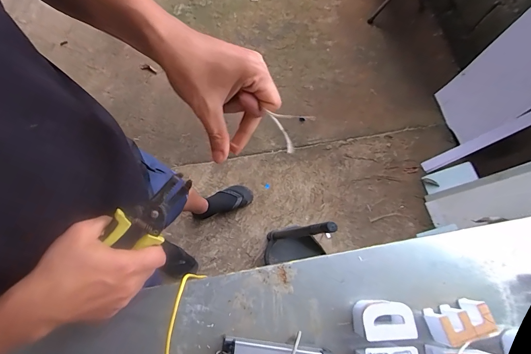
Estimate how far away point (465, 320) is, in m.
0.496
